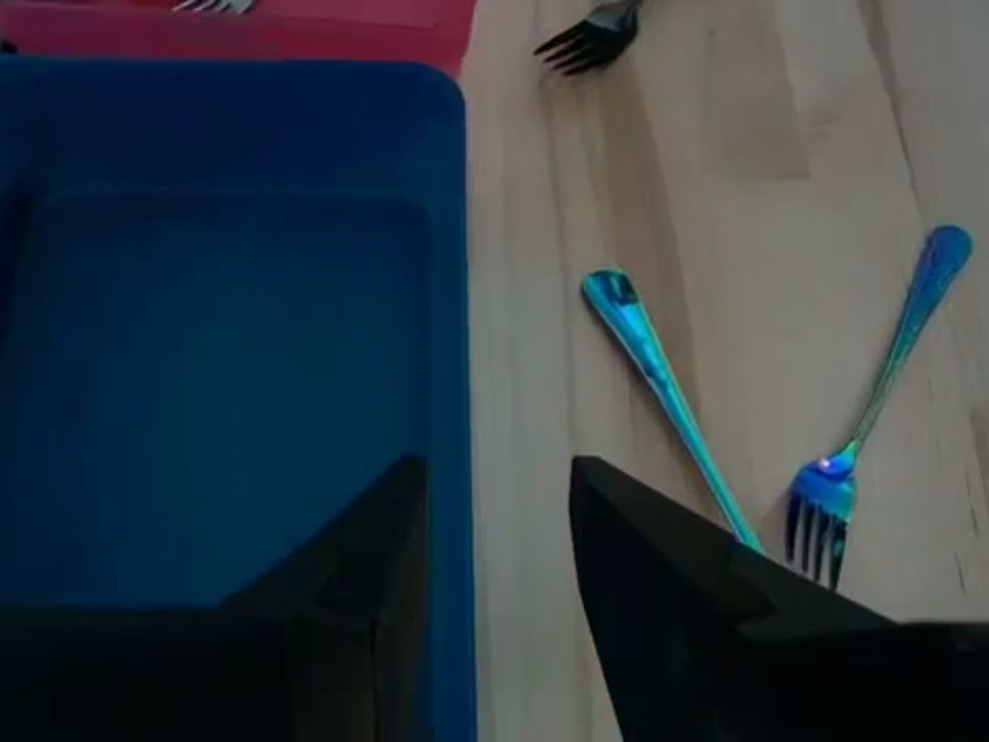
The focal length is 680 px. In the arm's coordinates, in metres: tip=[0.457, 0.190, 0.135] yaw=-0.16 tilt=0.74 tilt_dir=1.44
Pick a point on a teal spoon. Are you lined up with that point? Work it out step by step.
Teal spoon: pixel (659, 389)
Where the gripper would land if lowered straight down: (494, 576)
Offset right in the picture ≈ 0.064 m
Offset up in the picture ≈ 0.068 m
Picture right, in the arm's axes = (cos(yaw), sin(yaw)) = (cos(-0.16), sin(-0.16)) = (0.987, -0.159)
Picture up, in the arm's axes = (-sin(yaw), cos(yaw)) = (0.159, 0.987)
Move = offset right * picture right + offset up * picture up = 0.064 * (0.987, -0.159) + 0.068 * (0.159, 0.987) = (0.074, 0.057) m
Target = tip + move = (0.457, 0.190) + (0.074, 0.057) = (0.531, 0.247) m
Distance to move = sqrt(0.074^2 + 0.057^2) = 0.093 m
Lined up (within 0.02 m)? 0.093 >= 0.02, so no
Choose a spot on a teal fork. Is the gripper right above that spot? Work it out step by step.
Teal fork: pixel (877, 389)
Where the gripper would land if lowered straight down: (494, 576)
Offset right in the picture ≈ 0.155 m
Offset up in the picture ≈ 0.072 m
Picture right, in the arm's axes = (cos(yaw), sin(yaw)) = (cos(-0.16), sin(-0.16)) = (0.987, -0.159)
Picture up, in the arm's axes = (-sin(yaw), cos(yaw)) = (0.159, 0.987)
Move = offset right * picture right + offset up * picture up = 0.155 * (0.987, -0.159) + 0.072 * (0.159, 0.987) = (0.164, 0.046) m
Target = tip + move = (0.457, 0.190) + (0.164, 0.046) = (0.621, 0.236) m
Distance to move = sqrt(0.164^2 + 0.046^2) = 0.170 m
Lined up (within 0.02 m)? 0.170 >= 0.02, so no
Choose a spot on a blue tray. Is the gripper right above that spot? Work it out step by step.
Blue tray: pixel (181, 350)
Where the gripper would land if lowered straight down: (494, 576)
Offset right in the picture ≈ -0.120 m
Offset up in the picture ≈ 0.082 m
Picture right, in the arm's axes = (cos(yaw), sin(yaw)) = (cos(-0.16), sin(-0.16)) = (0.987, -0.159)
Picture up, in the arm's axes = (-sin(yaw), cos(yaw)) = (0.159, 0.987)
Move = offset right * picture right + offset up * picture up = -0.120 * (0.987, -0.159) + 0.082 * (0.159, 0.987) = (-0.105, 0.100) m
Target = tip + move = (0.457, 0.190) + (-0.105, 0.100) = (0.352, 0.290) m
Distance to move = sqrt((-0.105)^2 + 0.100^2) = 0.145 m
Lined up (within 0.02 m)? 0.145 >= 0.02, so no
